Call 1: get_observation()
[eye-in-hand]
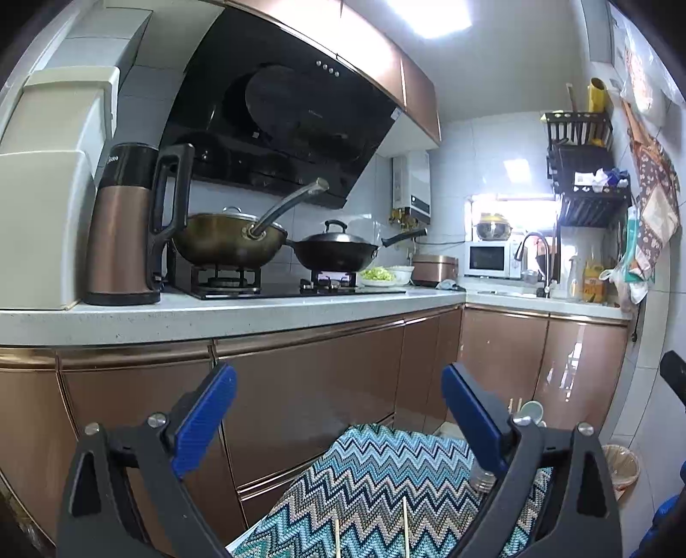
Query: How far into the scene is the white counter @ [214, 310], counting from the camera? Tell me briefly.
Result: The white counter @ [214, 310] is at a depth of 35.7 cm.
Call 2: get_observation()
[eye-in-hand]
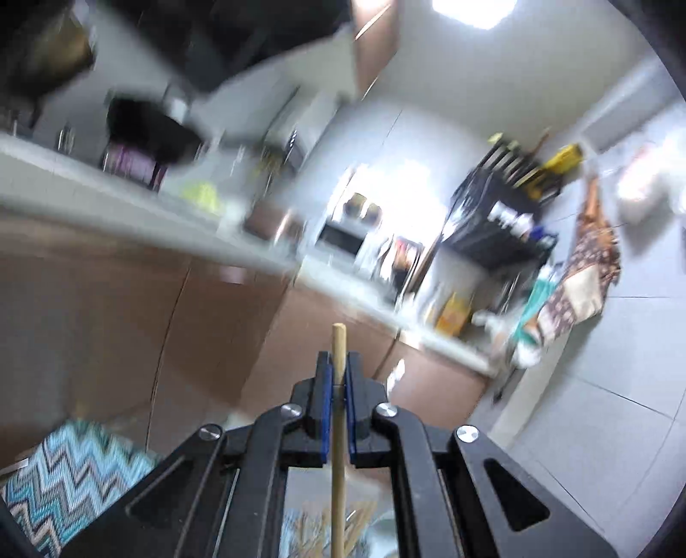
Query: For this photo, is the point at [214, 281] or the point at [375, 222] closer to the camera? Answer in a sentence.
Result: Weighing the point at [214, 281] against the point at [375, 222] for camera distance, the nearer is the point at [214, 281].
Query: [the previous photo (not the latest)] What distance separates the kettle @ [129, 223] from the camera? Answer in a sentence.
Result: Looking through the camera, the kettle @ [129, 223] is about 28.6 cm away.
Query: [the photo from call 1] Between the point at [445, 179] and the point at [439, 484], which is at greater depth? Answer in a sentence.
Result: Between the point at [445, 179] and the point at [439, 484], the greater distance from the camera belongs to the point at [445, 179].
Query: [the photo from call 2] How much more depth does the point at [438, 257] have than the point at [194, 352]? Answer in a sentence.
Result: Measured from the camera, the point at [438, 257] sits behind the point at [194, 352] by 94.9 cm.
